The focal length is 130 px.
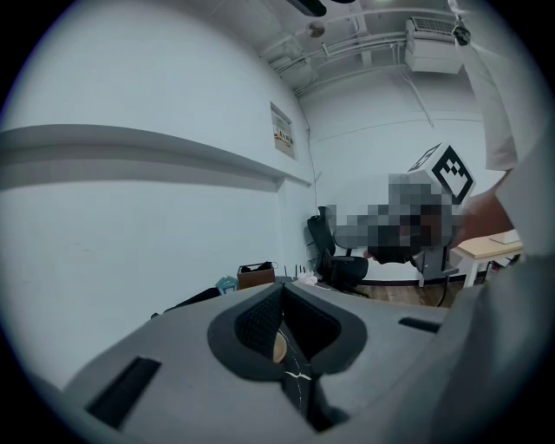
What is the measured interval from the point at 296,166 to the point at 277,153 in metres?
0.354

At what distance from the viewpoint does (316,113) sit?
1.664 meters

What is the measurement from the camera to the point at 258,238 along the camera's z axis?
104.5 cm

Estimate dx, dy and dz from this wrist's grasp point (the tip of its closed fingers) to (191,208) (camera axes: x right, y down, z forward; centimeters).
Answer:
(-47.4, -11.3, 50.1)

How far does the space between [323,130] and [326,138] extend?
5.82 inches

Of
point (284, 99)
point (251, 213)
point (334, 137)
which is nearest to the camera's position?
point (251, 213)

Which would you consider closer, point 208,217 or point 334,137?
point 208,217

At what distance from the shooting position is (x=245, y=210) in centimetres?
94.3

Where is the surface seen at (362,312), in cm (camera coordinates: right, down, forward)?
(4.0, 4.5, 4.9)

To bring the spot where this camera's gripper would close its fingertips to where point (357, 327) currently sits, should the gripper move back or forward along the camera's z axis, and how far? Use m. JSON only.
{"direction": "back", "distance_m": 0.070}

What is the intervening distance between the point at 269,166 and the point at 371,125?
1.617m

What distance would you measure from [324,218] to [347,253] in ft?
1.809

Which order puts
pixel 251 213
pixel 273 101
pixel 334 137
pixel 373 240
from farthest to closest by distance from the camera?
1. pixel 334 137
2. pixel 273 101
3. pixel 251 213
4. pixel 373 240

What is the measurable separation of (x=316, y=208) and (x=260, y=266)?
4.385 ft

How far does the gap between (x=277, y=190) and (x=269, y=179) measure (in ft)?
0.497

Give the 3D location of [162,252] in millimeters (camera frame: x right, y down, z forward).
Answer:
(-540, 152, 475)

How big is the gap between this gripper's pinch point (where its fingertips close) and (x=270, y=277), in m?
0.619

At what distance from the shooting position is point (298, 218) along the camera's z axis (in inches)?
56.98

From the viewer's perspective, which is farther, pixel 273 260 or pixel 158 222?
pixel 273 260

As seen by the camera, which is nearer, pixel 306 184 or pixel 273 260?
pixel 273 260

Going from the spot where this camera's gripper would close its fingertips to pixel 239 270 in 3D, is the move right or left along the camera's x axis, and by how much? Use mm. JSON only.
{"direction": "left", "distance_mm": 240}

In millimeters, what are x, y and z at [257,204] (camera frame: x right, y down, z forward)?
(-183, -128, 1049)

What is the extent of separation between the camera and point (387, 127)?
47.67 inches

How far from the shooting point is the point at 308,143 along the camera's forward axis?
1.766 m

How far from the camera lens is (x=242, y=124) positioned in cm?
73.8

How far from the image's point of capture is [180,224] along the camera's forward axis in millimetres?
561

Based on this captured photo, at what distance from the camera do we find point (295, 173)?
4.360 ft
